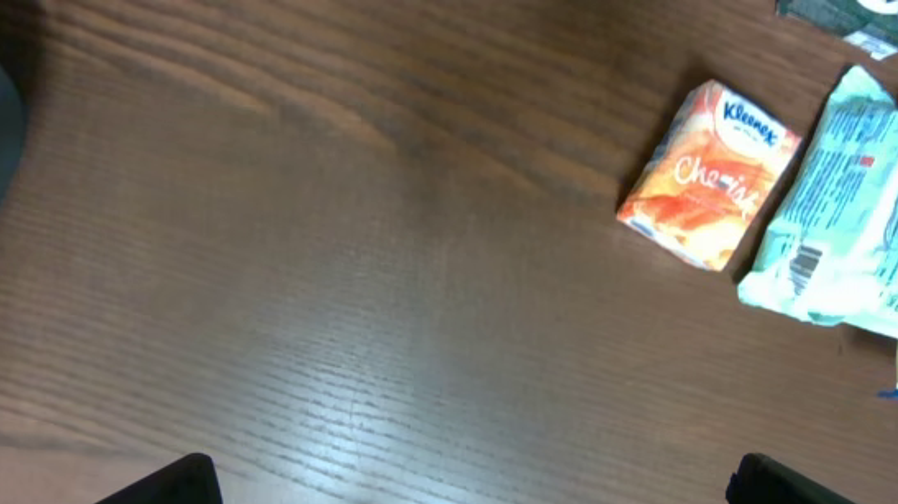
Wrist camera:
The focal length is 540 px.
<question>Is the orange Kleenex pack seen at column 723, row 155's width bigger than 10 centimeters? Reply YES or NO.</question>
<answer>NO</answer>
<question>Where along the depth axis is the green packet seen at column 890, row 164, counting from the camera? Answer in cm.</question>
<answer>Approx. 23.9 centimeters</answer>
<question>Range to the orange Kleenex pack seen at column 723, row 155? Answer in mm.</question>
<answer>Approx. 240 millimeters</answer>
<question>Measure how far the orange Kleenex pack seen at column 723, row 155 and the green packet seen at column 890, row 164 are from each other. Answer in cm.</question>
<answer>Approx. 7.6 centimeters</answer>
